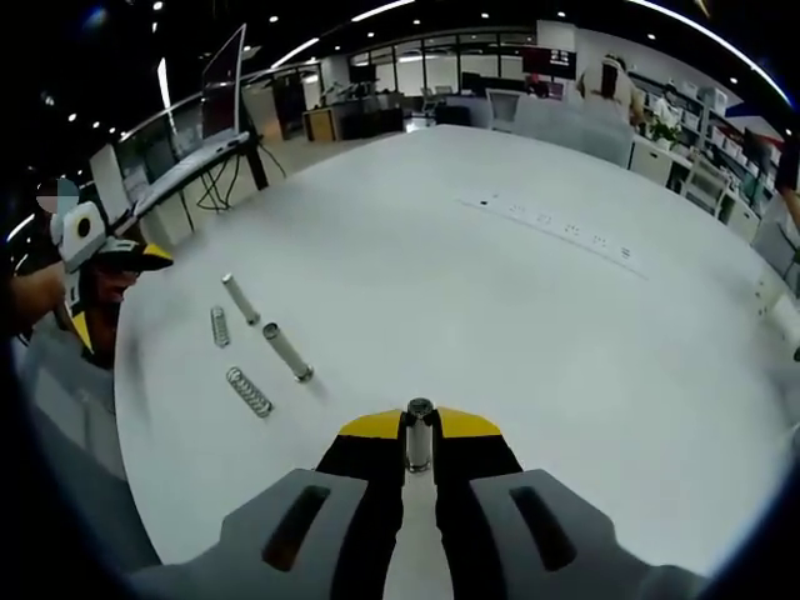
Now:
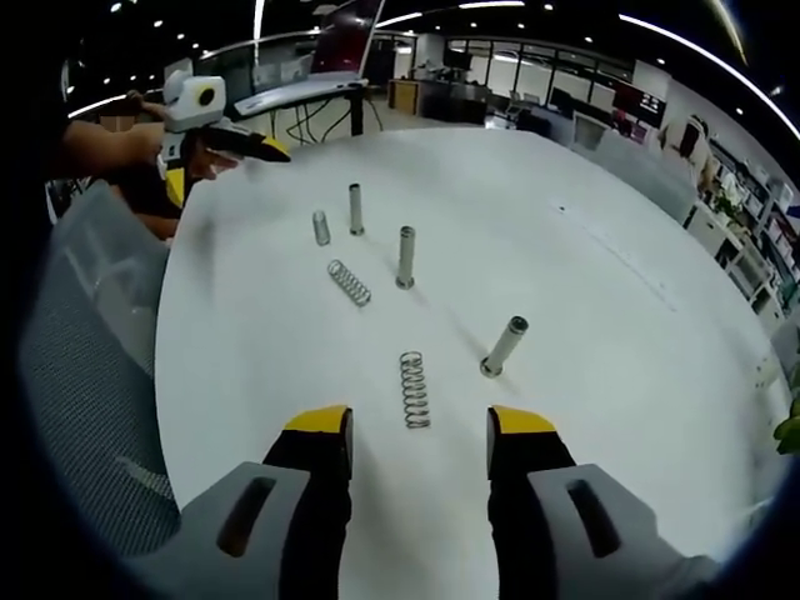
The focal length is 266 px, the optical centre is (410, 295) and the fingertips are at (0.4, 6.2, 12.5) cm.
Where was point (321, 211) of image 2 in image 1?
[218, 306]
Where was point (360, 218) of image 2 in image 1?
[250, 307]
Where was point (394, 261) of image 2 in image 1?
[291, 351]
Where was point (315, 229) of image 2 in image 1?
[213, 329]
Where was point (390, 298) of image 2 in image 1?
[292, 396]
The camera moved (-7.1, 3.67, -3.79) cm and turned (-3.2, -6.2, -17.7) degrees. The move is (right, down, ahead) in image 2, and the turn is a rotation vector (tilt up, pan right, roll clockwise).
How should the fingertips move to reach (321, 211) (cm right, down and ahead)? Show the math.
In image 1: (218, 306)
Lens distortion: too large to triangulate
Depth by eye ~ 29.1 cm
Right of the camera ~ -10.5 cm
Down from the camera ~ -9.8 cm
From the fingertips = (right, down, depth) - fingertips = (-10.5, -9.8, 29.1) - (0.4, 6.2, 12.5) = (-10.9, -16.0, 16.6) cm
Would the fingertips close on that exact spot? no
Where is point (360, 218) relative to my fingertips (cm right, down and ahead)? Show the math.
In image 1: (250, 307)
Lens distortion: too large to triangulate
Depth by eye ~ 27.2 cm
Right of the camera ~ -5.3 cm
Down from the camera ~ -8.2 cm
From the fingertips = (right, down, depth) - fingertips = (-5.3, -8.2, 27.2) - (0.4, 6.2, 12.5) = (-5.7, -14.4, 14.7) cm
Would the fingertips close on that exact spot? no
